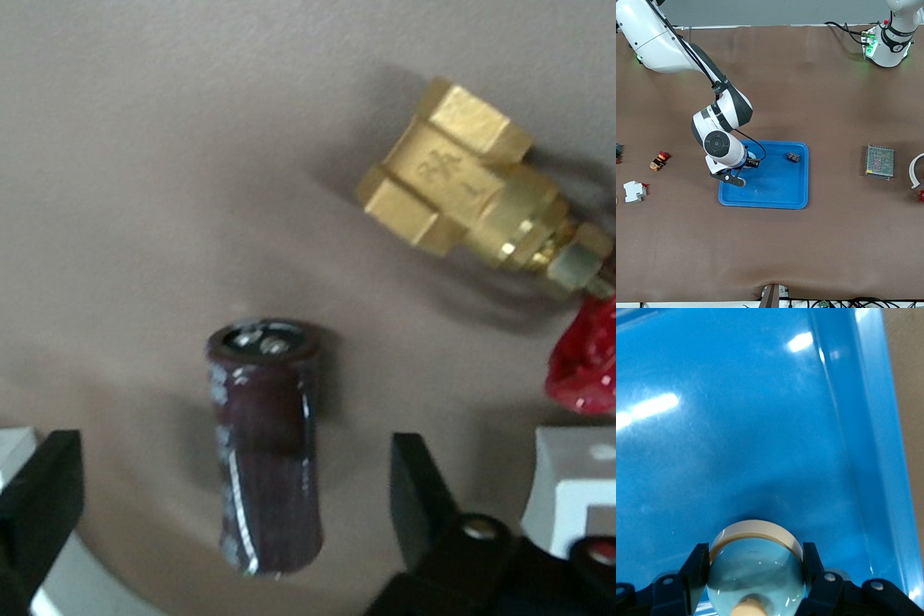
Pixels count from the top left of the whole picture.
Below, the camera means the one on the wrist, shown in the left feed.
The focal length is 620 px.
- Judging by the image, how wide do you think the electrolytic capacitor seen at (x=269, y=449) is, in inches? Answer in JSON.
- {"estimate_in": 1.0}
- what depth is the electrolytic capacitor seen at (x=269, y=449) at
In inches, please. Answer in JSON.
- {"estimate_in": 6.0}
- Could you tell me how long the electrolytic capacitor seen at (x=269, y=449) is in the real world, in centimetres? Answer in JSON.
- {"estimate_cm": 6.6}
